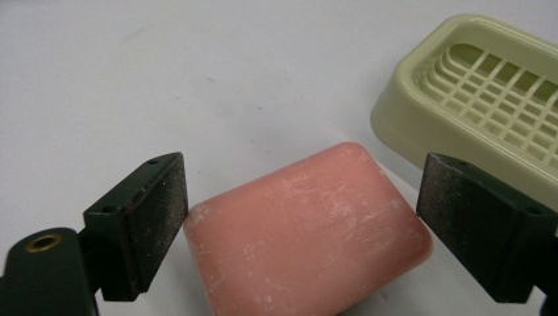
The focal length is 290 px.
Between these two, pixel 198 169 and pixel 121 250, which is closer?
pixel 121 250

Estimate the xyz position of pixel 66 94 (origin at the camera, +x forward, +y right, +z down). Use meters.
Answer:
(0.163, -0.122, -0.036)

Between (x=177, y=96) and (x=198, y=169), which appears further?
(x=177, y=96)

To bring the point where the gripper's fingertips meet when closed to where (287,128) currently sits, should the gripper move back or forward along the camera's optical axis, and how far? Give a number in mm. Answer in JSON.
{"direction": "forward", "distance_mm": 41}

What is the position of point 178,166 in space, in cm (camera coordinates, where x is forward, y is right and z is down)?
(8.8, -3.1, 0.3)

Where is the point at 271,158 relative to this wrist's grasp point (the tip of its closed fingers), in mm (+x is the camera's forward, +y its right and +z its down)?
(31, -12, -6)

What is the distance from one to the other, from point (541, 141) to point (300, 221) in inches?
4.93

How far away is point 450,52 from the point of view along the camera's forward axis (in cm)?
15.9

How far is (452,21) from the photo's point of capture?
0.498 feet

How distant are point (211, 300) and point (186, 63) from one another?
5.54 inches

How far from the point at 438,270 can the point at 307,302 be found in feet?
0.213

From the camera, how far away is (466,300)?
0.111 metres

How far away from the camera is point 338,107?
16.2 centimetres

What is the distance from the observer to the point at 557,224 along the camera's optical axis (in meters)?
0.060

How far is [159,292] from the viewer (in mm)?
110

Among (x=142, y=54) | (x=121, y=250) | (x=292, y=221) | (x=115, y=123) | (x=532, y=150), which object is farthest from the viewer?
(x=142, y=54)

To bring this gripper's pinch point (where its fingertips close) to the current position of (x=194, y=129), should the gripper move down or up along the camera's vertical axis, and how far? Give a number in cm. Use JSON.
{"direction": "up", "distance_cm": 2.1}

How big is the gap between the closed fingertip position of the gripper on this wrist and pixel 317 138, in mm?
43

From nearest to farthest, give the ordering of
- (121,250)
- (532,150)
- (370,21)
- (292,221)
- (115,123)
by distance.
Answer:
(121,250)
(292,221)
(532,150)
(115,123)
(370,21)

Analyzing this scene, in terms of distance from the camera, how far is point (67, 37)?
0.188 metres

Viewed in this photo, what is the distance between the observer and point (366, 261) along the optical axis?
0.303 feet

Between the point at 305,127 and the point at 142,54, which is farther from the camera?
the point at 142,54

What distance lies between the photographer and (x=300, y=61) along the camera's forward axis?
0.593ft

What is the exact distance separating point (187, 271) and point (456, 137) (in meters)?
0.123

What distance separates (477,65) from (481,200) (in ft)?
0.398

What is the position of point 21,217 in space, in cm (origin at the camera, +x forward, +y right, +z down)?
(12.5, -11.3, 2.6)
